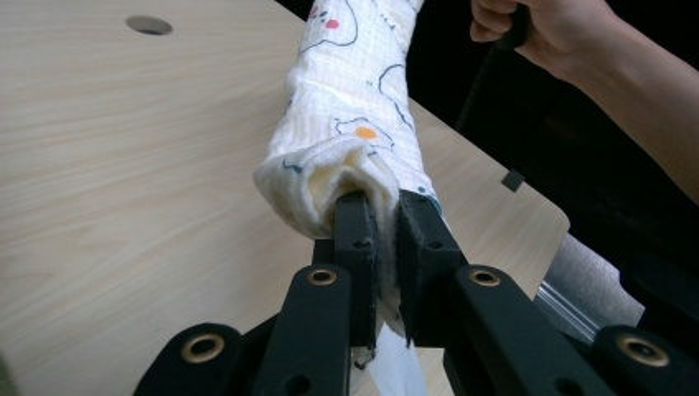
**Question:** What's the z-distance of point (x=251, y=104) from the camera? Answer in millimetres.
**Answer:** around 387 millimetres

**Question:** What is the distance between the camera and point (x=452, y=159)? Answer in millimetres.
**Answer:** around 441 millimetres

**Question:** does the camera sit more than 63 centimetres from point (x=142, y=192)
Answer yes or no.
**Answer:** no

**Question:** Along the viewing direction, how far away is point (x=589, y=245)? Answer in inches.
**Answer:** around 50 inches

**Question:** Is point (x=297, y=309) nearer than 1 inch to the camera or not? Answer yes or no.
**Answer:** no

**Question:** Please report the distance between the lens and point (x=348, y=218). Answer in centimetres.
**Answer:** around 9 centimetres

